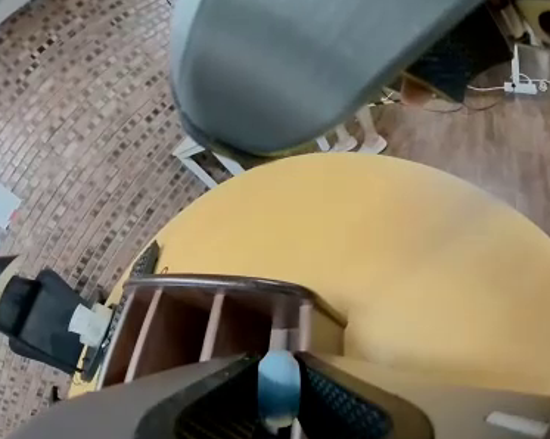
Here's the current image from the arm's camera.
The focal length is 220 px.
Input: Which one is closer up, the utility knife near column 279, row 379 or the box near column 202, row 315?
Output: The utility knife, by the look of it.
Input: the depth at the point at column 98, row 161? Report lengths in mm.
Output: It's roughly 1220 millimeters from the lens.
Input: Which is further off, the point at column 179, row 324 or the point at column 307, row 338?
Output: The point at column 179, row 324, by depth.
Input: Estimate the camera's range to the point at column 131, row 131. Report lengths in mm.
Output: Depth: 1343 millimeters.
